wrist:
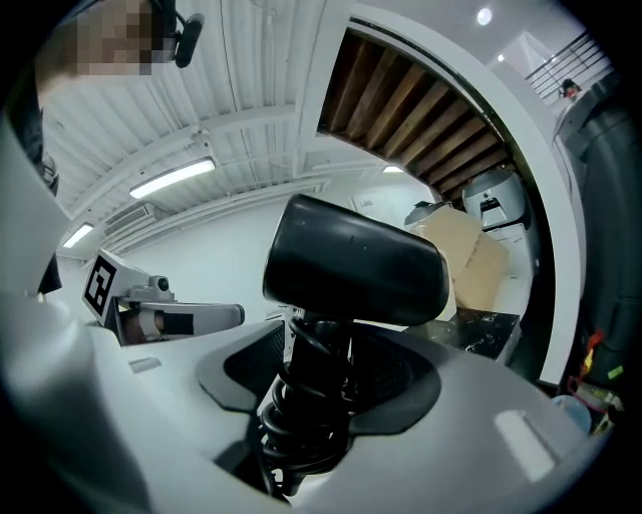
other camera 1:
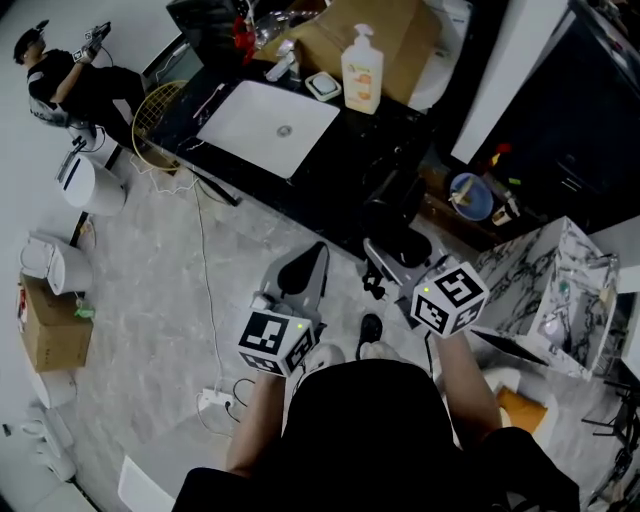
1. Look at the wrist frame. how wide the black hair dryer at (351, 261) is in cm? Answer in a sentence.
The estimated width of the black hair dryer at (351, 261) is 5.7 centimeters.
